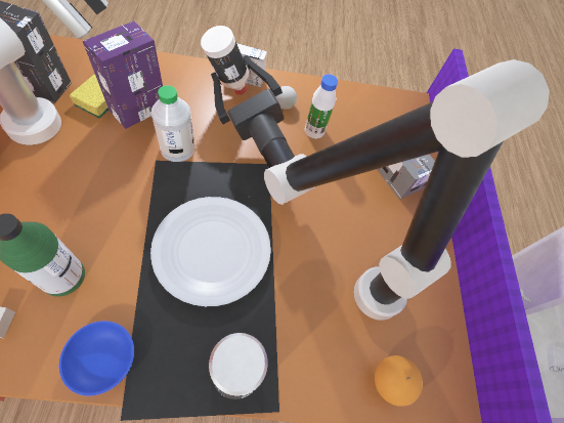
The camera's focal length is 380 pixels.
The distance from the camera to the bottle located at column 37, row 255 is 48.0 cm.
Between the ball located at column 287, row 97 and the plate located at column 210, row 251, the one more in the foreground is the plate.
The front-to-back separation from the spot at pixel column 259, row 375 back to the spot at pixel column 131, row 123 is 28.5 cm.
